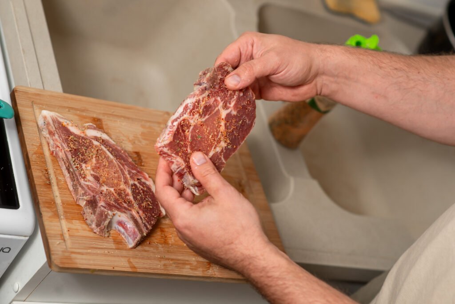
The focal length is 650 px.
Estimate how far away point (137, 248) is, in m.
0.80
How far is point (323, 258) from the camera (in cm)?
98.4
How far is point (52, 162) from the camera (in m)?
0.80
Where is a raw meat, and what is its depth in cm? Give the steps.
Pixel: (102, 178)
Opposite edges: (45, 110), (147, 232)
Apparent size = sqrt((147 - 45)^2 + (232 - 110)^2) = 159 px
True size: about 20.0 cm
Depth = focal length * true size / apparent size = 650 * 20.0 / 159 = 81.8 cm
